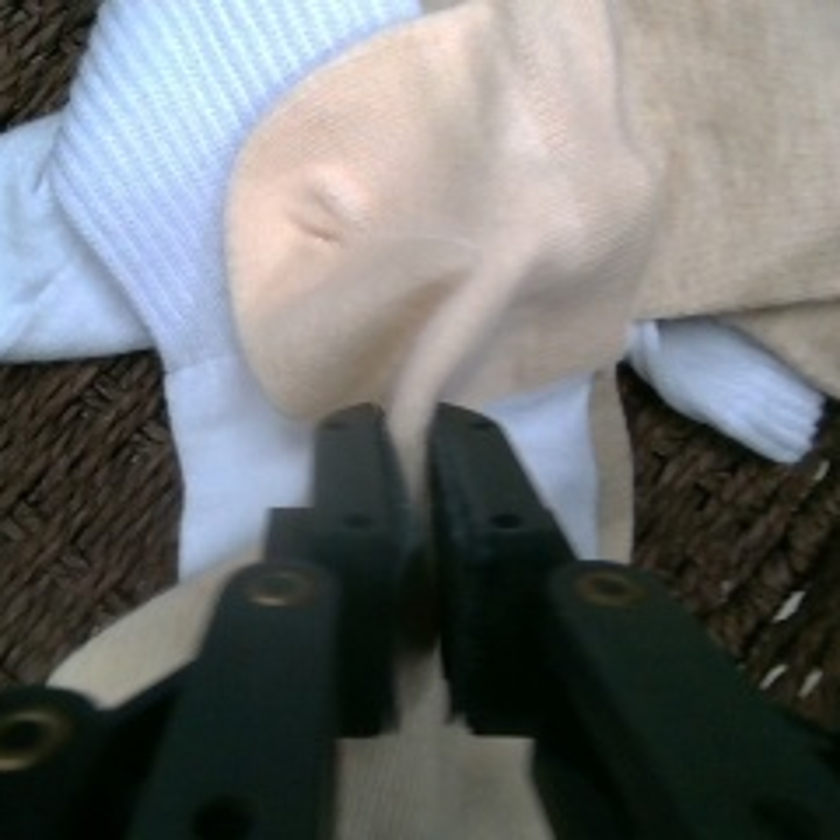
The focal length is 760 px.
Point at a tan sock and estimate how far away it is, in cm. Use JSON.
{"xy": [439, 215], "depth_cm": 10.6}
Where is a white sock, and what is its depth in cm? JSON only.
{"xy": [719, 376], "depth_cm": 15.6}
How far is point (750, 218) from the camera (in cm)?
14.8
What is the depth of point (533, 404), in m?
0.13
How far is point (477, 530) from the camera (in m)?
0.08
